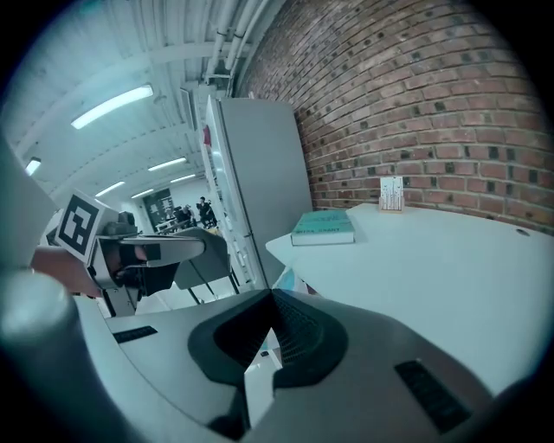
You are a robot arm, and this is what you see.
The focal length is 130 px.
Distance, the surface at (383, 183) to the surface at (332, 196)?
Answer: 392 mm
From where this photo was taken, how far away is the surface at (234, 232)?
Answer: 1023 mm
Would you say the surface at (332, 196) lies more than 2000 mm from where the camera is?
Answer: No
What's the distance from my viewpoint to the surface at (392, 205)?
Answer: 405 mm
